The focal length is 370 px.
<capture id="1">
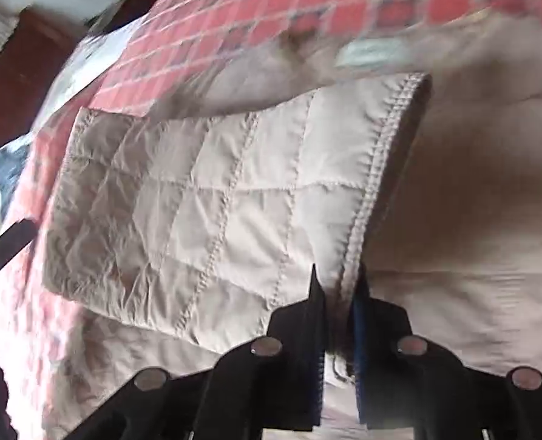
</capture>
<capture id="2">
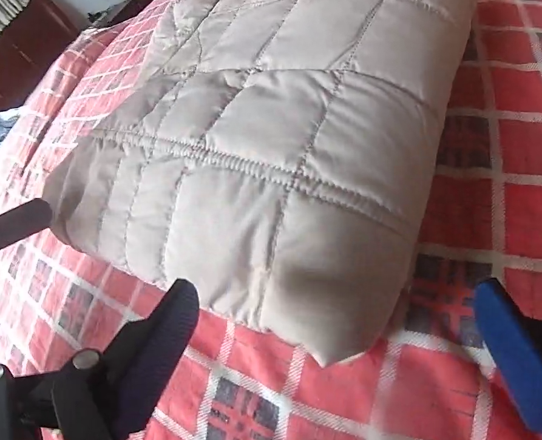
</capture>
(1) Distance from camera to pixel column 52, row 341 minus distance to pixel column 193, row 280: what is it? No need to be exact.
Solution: 13 centimetres
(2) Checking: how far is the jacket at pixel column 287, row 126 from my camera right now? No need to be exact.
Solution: 15 centimetres
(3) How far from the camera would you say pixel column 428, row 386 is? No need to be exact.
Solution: 15 centimetres
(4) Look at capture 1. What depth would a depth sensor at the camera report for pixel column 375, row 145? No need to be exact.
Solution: 13 centimetres
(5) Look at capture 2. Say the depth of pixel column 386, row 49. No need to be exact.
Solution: 15 centimetres
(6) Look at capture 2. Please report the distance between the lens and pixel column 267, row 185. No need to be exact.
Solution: 14 centimetres
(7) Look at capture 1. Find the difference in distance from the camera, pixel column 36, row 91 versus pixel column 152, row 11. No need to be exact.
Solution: 161 centimetres
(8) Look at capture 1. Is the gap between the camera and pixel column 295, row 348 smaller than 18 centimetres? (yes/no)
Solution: yes
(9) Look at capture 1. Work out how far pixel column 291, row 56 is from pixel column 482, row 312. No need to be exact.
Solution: 24 centimetres
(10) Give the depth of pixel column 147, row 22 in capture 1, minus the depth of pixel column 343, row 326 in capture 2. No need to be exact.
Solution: 48 centimetres
